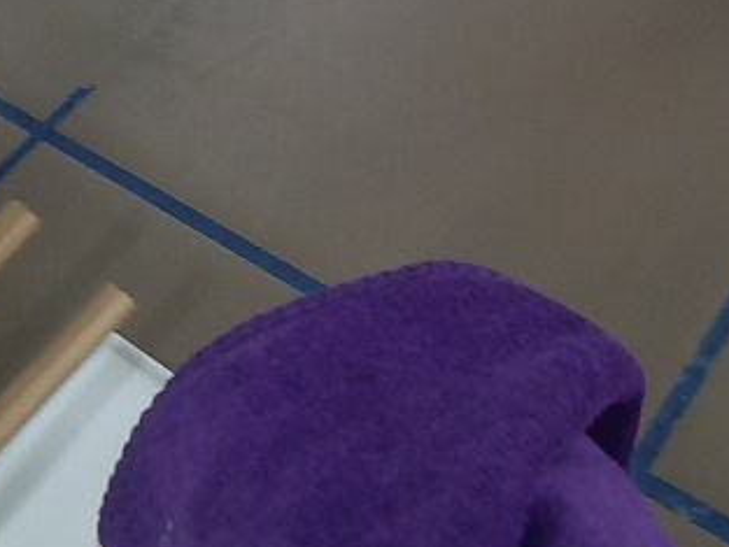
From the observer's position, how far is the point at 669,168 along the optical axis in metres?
0.535

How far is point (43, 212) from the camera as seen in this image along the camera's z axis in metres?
0.618

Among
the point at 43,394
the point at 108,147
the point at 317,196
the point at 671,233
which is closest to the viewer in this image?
the point at 43,394

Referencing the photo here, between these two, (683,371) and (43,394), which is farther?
(683,371)

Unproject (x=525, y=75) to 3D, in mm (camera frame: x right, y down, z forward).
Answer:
(89, -110, 591)

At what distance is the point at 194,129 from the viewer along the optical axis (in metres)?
0.627

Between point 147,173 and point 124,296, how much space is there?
19.3cm

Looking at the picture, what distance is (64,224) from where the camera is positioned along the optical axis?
60.9cm

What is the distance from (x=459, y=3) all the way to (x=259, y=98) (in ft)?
0.432

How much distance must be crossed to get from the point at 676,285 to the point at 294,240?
0.639 feet

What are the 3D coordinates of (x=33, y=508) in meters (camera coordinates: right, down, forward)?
(-0.155, 0.110, 0.512)

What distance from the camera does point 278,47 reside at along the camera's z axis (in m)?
0.649

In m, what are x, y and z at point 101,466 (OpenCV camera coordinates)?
(-0.125, 0.092, 0.517)

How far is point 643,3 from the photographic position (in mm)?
600

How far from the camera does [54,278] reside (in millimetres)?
589

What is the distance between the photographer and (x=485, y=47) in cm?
61.0

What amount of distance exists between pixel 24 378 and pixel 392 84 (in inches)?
11.11

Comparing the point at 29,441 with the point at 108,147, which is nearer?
the point at 29,441

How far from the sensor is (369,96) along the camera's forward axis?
610 mm

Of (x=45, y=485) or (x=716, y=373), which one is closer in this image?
(x=716, y=373)

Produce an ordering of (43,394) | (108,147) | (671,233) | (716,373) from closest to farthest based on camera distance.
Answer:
(43,394) → (716,373) → (671,233) → (108,147)

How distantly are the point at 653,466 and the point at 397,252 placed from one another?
16.7 cm
